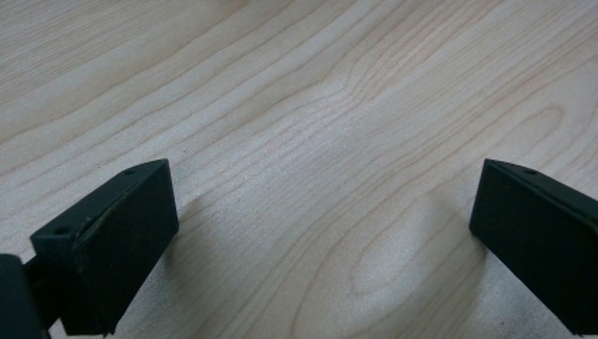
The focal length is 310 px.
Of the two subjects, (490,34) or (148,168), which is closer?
(148,168)

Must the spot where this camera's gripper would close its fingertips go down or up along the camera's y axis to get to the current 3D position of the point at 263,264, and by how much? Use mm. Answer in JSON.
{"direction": "down", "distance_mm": 30}

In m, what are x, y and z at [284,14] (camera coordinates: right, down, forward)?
(-0.008, -0.087, 0.171)

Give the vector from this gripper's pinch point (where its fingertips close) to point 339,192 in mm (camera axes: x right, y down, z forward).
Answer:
(8, 2, 20)

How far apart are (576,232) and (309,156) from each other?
0.304ft

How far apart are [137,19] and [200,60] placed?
0.177 ft

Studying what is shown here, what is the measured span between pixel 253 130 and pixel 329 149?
36mm

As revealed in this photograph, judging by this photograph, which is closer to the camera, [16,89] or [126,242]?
[126,242]

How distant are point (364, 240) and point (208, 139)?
0.083 meters

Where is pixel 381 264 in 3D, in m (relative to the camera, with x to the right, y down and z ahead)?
(0.033, 0.038, 0.122)

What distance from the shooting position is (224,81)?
15.3cm

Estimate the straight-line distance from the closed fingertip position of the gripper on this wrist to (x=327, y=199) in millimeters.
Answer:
20

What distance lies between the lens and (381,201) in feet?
0.431

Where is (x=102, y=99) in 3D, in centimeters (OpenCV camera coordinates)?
(-9.8, -3.5, 15.2)

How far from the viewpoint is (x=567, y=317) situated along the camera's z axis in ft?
0.225

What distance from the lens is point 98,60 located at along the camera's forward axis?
0.163 metres

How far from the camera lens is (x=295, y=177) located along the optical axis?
0.134 metres

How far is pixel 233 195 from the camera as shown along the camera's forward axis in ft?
0.438

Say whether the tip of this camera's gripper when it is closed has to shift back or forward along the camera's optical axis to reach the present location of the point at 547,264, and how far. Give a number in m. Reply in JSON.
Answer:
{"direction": "back", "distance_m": 0.042}

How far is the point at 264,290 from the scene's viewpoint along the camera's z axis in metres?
0.119

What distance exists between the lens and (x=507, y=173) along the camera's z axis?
8.1 centimetres

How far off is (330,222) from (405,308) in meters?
0.043

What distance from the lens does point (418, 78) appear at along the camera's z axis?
0.509ft

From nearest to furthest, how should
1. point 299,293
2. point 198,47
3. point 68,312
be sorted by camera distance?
point 68,312
point 299,293
point 198,47

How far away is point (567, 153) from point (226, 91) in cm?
16.0

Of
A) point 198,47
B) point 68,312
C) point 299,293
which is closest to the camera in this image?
point 68,312
